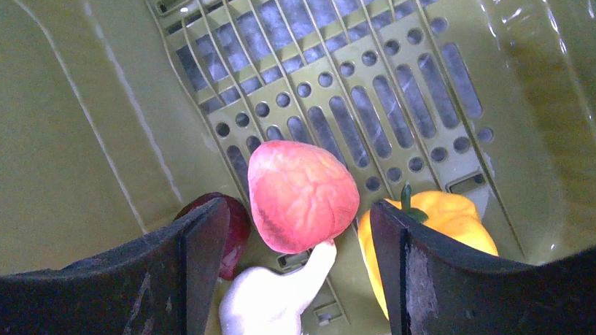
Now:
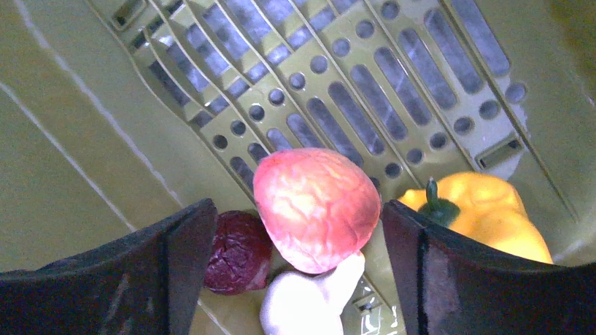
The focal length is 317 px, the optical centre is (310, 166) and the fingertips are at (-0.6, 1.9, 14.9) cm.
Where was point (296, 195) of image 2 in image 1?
[289, 171]
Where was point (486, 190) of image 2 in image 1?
[452, 203]
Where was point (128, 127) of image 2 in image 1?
[141, 98]
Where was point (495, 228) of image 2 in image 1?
[455, 229]
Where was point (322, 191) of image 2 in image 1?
[312, 172]
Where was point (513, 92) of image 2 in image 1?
[482, 134]
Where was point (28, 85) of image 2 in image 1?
[67, 39]
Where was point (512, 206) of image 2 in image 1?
[472, 215]
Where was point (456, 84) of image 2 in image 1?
[437, 118]
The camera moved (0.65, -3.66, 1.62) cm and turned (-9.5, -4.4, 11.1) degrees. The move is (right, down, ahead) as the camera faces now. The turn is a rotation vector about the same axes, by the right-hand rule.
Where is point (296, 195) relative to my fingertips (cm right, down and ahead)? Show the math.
In image 1: (289, 171)
Lens distortion: small
With the camera's turn undone = (289, 171) rotated by (9.5, 4.4, -11.1) degrees = (309, 120)
Parallax in y = 120 - 195 = -75 px
Pixels from centre = 120 - 166 = -46 px
Depth = (focal length × move down - pixels from centre × move ahead) / parallax = (317 × (-3.66) - (-46) × 1.62) / (-75) = (-1160.22 - (-74.52)) / (-75) = -1085.7 / (-75) = 14.5 cm
Right of the camera = (x - centre x) × depth / focal length = (296 - 310) × 14.5 / 317 = -0.6 cm
Down from the camera = (y - centre y) × depth / focal length = (195 - 166) × 14.5 / 317 = 1.3 cm
From the fingertips = (right, down, depth) - fingertips = (-0.6, 1.3, 14.5) - (-0.6, 1.9, 14.9) = (0.0, -0.6, -0.4) cm
Would the fingertips close on that exact spot? yes
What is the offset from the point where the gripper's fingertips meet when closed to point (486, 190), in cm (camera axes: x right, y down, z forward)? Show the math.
In image 1: (452, 203)
Lens distortion: small
With the camera's turn undone = (452, 203) rotated by (9.5, 4.4, -11.1) degrees = (482, 119)
Parallax in y = 119 - 190 = -71 px
Pixels from centre = 119 - 166 = -47 px
Depth = (focal length × move down - pixels from centre × move ahead) / parallax = (317 × (-3.66) - (-47) × 1.62) / (-71) = (-1160.22 - (-76.14)) / (-71) = -1084.08 / (-71) = 15.3 cm
Right of the camera = (x - centre x) × depth / focal length = (486 - 310) × 15.3 / 317 = 8.5 cm
Down from the camera = (y - centre y) × depth / focal length = (190 - 166) × 15.3 / 317 = 1.2 cm
From the fingertips = (right, down, depth) - fingertips = (8.5, 1.2, 15.3) - (-0.6, 1.9, 14.9) = (9.1, -0.7, 0.4) cm
Would the fingertips close on that exact spot? no
